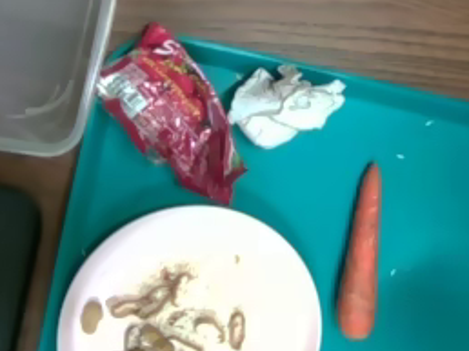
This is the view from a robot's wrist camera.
longest side of the red wrapper at (173, 108) (cm): 11.8
the red wrapper at (173, 108) aperture needed (cm): 6.6
depth to the red wrapper at (173, 108) (cm): 41.0
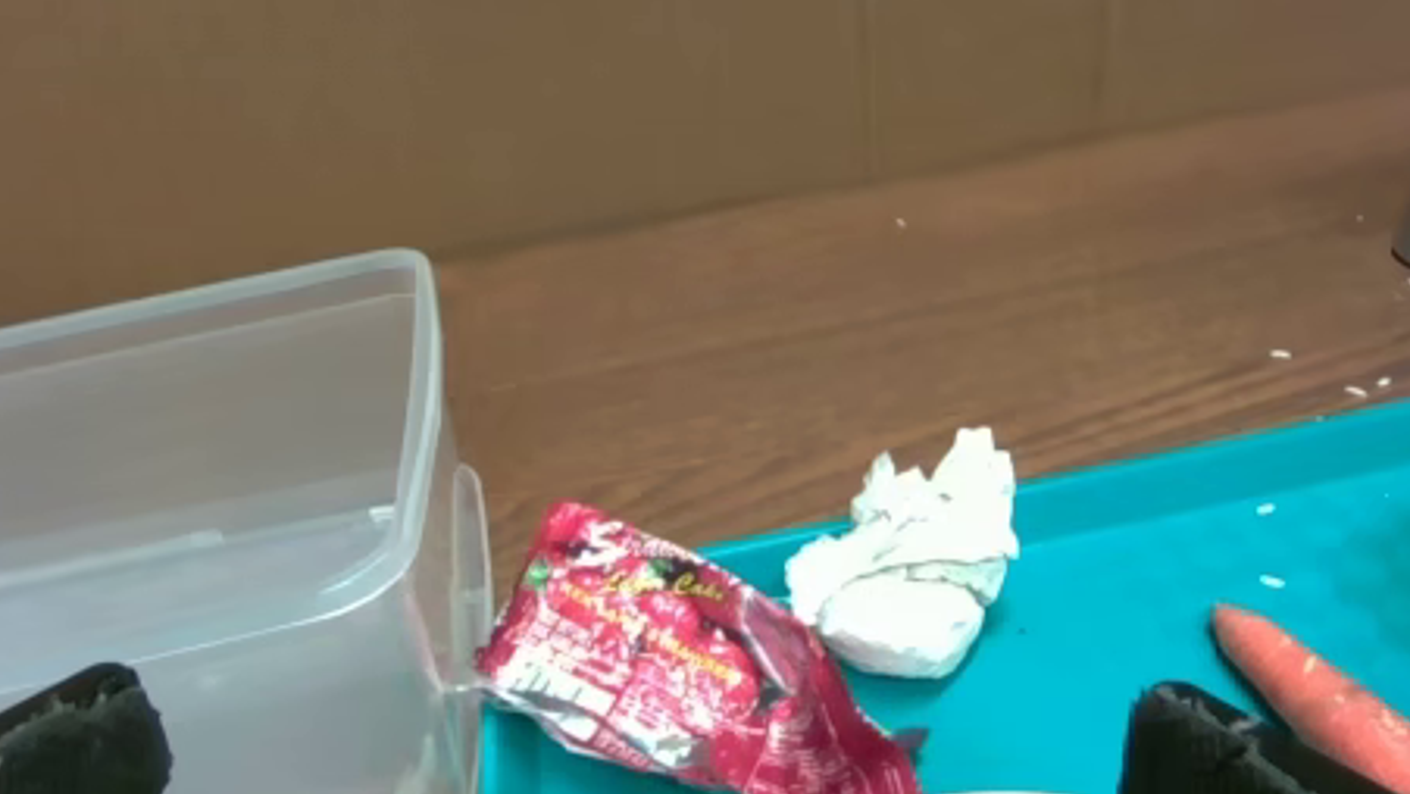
longest side of the tissue at (911, 564) (cm): 7.9
the tissue at (911, 564) aperture needed (cm): 4.8
depth to the red wrapper at (689, 689) (cm): 28.0
